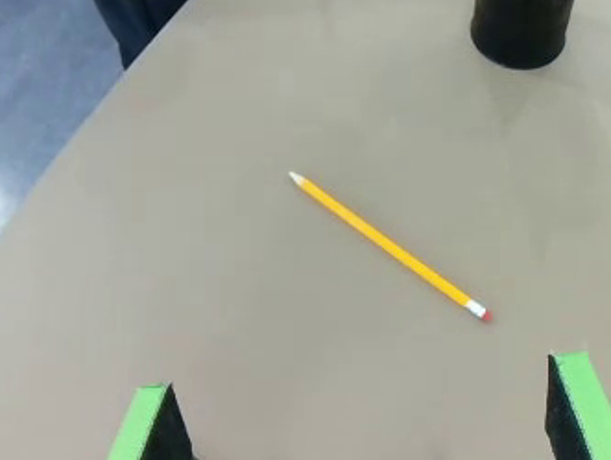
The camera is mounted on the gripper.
how far the spot at pixel 383,200 from the yellow-orange pencil @ 390,244
A. 8 centimetres
B. 4 centimetres
-> B. 4 centimetres
the depth at the spot at pixel 205,41?
A. 27 centimetres
B. 58 centimetres
-> B. 58 centimetres
Find the real distance, not the image one, between the spot at pixel 394,266 and the spot at pixel 205,41.
A. 27 centimetres
B. 13 centimetres
-> A. 27 centimetres
What's the camera depth reading for the yellow-orange pencil @ 390,244?
A. 32 centimetres
B. 47 centimetres
-> B. 47 centimetres
Calculate the distance from the spot at pixel 503,119 to the spot at pixel 296,246.
A. 12 centimetres
B. 5 centimetres
C. 8 centimetres
D. 19 centimetres
-> D. 19 centimetres
Which of the spot at pixel 0,65 and the spot at pixel 514,322 is at the front, depth-wise?
A. the spot at pixel 514,322
B. the spot at pixel 0,65
-> A. the spot at pixel 514,322
What is the Euclidean distance between the spot at pixel 514,322 and the spot at pixel 0,65?
A. 113 centimetres
B. 532 centimetres
C. 317 centimetres
D. 189 centimetres
-> D. 189 centimetres
